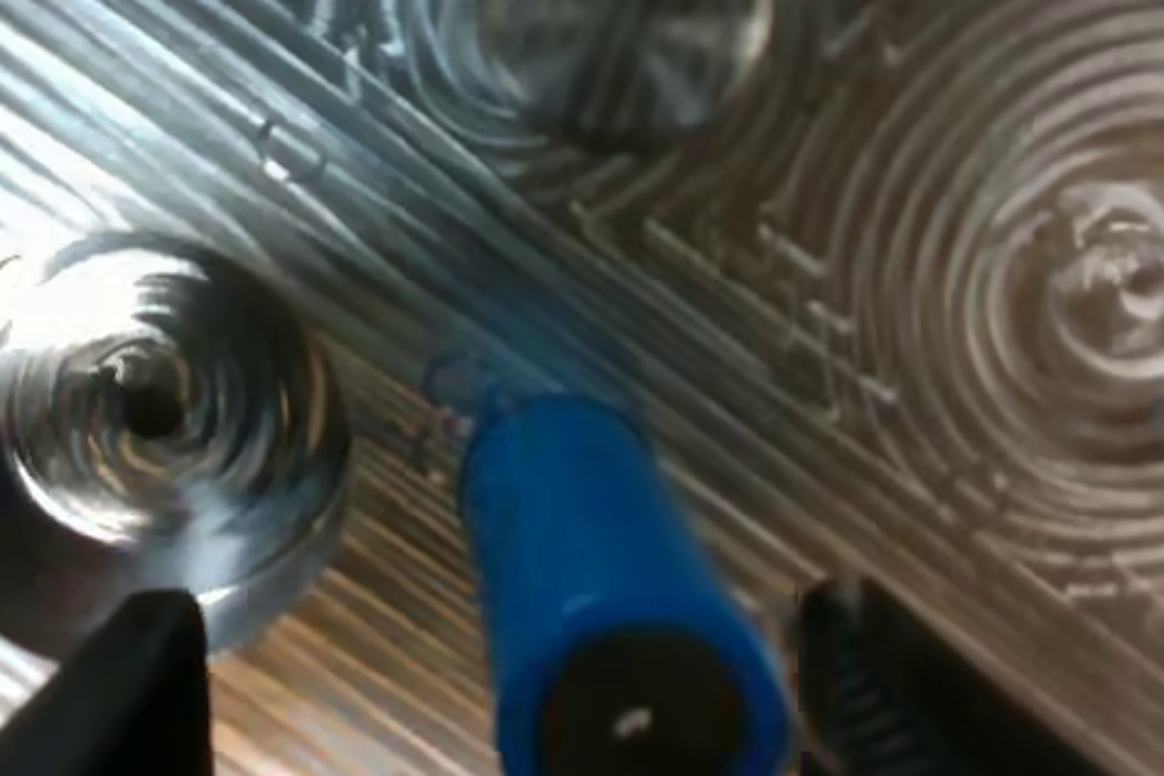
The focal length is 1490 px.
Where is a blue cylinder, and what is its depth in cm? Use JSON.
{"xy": [637, 683], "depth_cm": 9.3}
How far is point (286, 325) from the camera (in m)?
0.138
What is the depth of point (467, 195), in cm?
13.5
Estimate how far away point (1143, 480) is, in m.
0.142
